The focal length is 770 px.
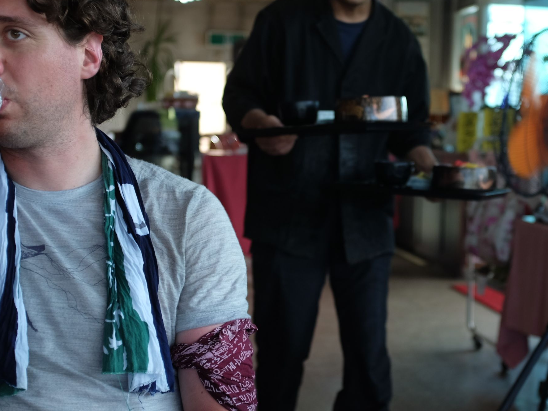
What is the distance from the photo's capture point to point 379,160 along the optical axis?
2092 millimetres

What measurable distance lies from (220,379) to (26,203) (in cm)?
37

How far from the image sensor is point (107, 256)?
1083 mm

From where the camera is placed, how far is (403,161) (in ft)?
6.91

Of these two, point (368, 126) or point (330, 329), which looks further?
point (330, 329)

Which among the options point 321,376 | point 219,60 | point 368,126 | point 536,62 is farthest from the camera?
point 219,60

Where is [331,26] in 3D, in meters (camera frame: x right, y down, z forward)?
(0.16, -0.49, 2.13)

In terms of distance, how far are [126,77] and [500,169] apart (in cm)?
114

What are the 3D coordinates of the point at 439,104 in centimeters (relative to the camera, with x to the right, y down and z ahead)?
(119, -73, 549)

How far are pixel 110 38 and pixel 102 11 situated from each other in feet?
0.29

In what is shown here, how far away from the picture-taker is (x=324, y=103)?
2174mm

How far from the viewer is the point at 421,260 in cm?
594

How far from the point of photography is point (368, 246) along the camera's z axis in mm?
2071

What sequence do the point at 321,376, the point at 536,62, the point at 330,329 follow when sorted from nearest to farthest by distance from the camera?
the point at 536,62 → the point at 321,376 → the point at 330,329

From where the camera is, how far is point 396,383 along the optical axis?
3.12 meters

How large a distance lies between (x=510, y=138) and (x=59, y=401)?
144cm

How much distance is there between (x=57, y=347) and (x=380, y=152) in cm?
134

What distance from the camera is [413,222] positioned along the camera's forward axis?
20.4 feet

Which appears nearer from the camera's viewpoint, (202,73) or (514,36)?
(514,36)

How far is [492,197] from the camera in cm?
162

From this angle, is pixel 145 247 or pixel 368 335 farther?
pixel 368 335

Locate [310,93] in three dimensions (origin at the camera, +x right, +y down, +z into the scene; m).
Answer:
(0.10, -0.31, 2.17)

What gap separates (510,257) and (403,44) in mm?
1163
